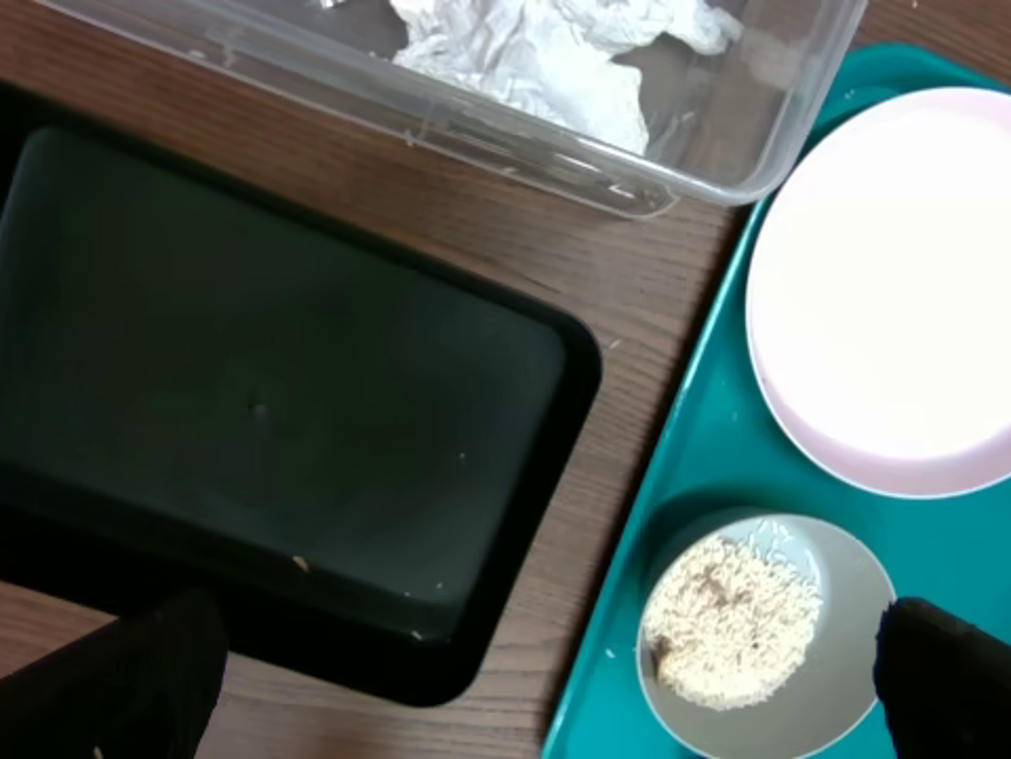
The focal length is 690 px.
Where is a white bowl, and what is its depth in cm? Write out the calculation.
Pixel: (942, 270)
Edge pixels: (939, 89), (939, 496)
Size in pixels = 496 − 89 = 407 px
Physical size ≈ 18.9 cm
Distance from the camera = focal length × physical size ÷ size in pixels = 690 × 18.9 ÷ 407 = 32.0 cm
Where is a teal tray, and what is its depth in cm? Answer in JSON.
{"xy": [1003, 551], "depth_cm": 35.9}
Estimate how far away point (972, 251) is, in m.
0.33
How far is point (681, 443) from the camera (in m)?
0.33
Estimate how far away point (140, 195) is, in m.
0.29
